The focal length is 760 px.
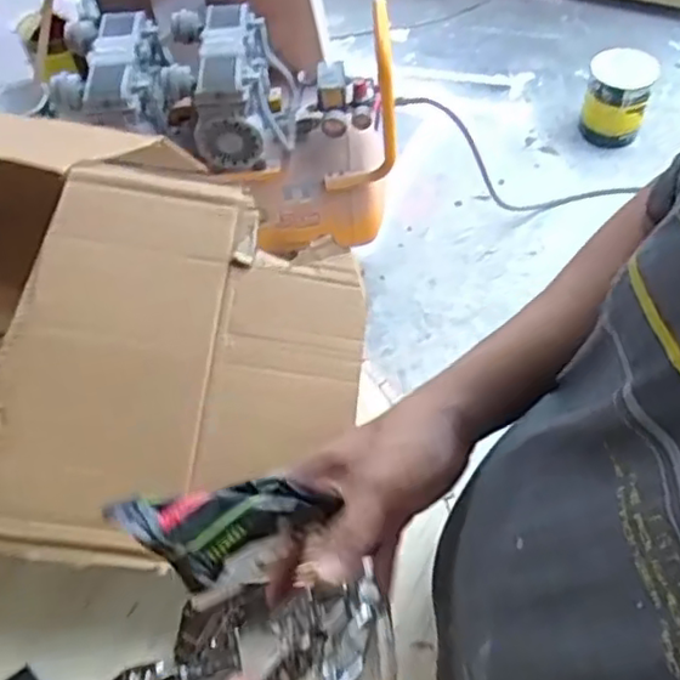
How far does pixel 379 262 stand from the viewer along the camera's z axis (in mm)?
1841

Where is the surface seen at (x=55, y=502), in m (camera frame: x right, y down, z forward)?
(-0.212, 0.120, 0.567)

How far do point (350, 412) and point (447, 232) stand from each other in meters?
1.342

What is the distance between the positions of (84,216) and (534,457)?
44.7 cm

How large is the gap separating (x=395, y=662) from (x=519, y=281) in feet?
4.533

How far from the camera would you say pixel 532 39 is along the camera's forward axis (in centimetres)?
239.1

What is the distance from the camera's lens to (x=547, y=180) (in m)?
1.993

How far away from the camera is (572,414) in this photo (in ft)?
1.134

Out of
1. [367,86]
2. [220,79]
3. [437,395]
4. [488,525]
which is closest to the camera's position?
[488,525]

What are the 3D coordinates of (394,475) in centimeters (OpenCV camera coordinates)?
(3.1, 7.7, 42.8)

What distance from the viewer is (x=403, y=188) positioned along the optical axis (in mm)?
1959

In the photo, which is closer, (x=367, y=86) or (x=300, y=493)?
(x=300, y=493)

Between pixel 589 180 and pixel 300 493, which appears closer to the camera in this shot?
pixel 300 493

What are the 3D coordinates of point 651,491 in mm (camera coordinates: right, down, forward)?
(113, 55, 272)

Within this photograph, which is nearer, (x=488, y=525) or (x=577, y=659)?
(x=577, y=659)

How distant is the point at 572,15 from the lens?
2.439 meters

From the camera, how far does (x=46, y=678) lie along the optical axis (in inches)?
23.07

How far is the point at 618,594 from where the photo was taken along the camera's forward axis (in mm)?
275

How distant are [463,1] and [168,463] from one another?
2.273 m

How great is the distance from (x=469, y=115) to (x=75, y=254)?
70.90 inches

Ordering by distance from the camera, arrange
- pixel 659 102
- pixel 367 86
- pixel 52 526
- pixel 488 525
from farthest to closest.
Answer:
1. pixel 659 102
2. pixel 367 86
3. pixel 52 526
4. pixel 488 525

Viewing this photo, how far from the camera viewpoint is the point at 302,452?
0.608m

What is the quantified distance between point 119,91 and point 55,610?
1047mm
